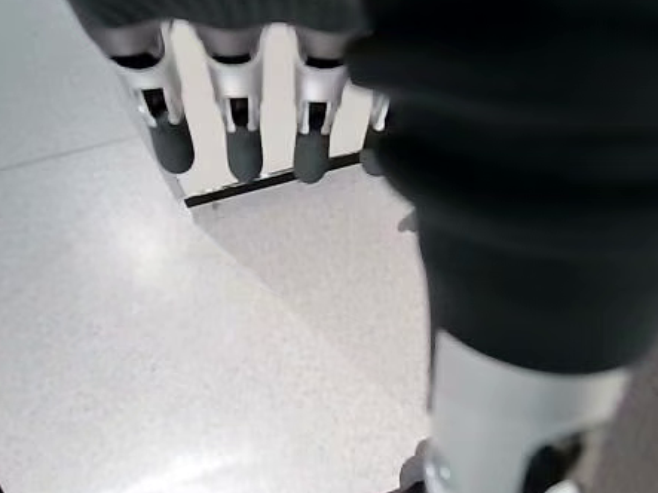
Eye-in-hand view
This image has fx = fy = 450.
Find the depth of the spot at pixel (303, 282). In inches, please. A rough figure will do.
Its depth is about 24 in.
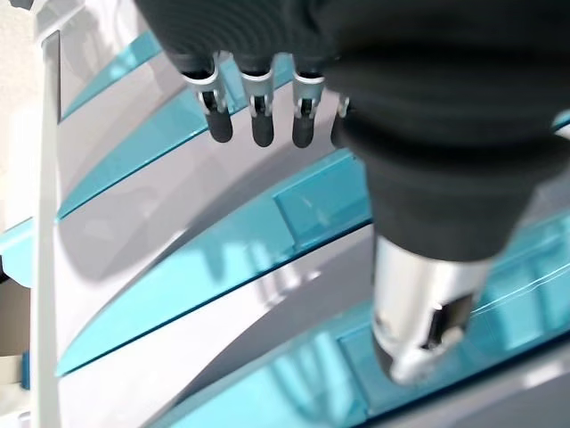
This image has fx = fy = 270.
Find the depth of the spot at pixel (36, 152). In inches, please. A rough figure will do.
Its depth is about 13 in.
